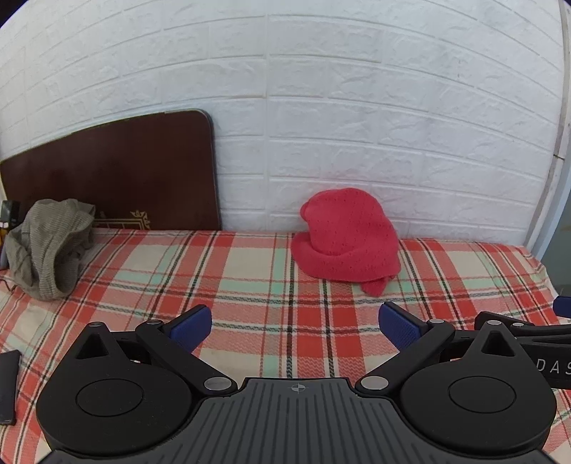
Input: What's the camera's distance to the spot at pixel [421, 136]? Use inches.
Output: The depth is 17.0in.
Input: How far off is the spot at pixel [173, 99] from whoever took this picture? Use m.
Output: 0.402m or so.
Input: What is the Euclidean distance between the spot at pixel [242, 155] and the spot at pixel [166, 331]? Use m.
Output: They're about 0.419m apart.
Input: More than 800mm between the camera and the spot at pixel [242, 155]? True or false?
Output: False.
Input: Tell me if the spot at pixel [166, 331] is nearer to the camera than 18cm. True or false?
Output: True.
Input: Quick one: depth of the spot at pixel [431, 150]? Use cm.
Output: It's about 44.5cm away.
